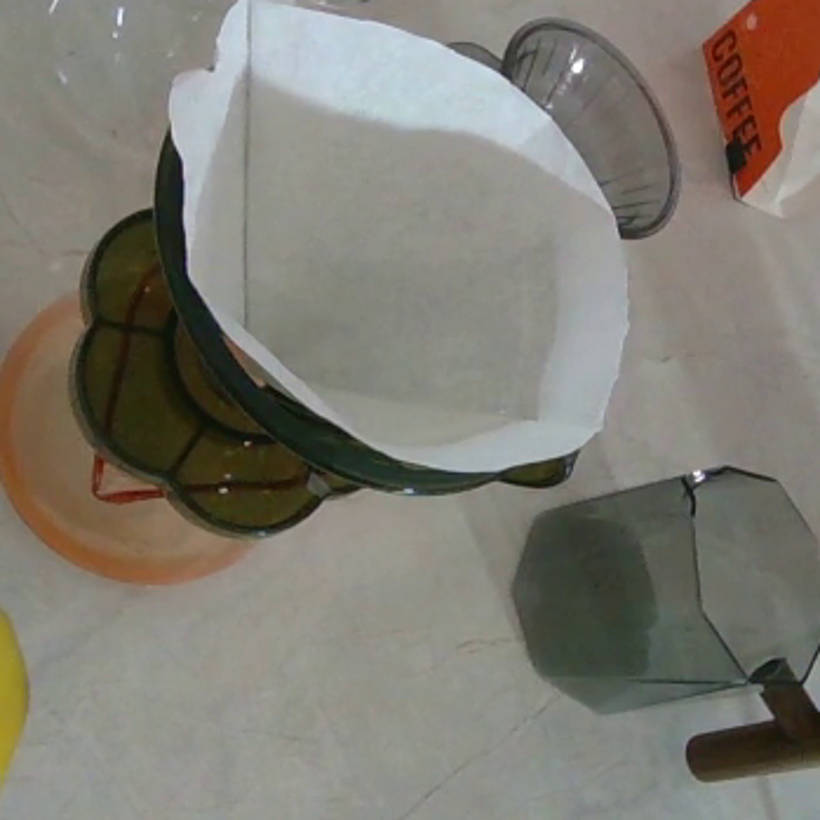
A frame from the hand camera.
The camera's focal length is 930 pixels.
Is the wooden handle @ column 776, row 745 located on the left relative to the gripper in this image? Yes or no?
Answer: no
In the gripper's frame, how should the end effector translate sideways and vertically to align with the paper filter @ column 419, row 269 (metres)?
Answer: left 0.014m / down 0.020m
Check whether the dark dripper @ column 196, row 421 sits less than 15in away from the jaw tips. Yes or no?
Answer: yes
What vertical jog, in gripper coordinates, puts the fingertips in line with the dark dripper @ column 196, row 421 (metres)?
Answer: down 0.055m
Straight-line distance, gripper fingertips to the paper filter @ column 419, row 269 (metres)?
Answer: 0.145m
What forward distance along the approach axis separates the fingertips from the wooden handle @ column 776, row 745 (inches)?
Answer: 7.2in
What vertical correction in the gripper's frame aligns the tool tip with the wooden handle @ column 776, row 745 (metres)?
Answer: down 0.247m
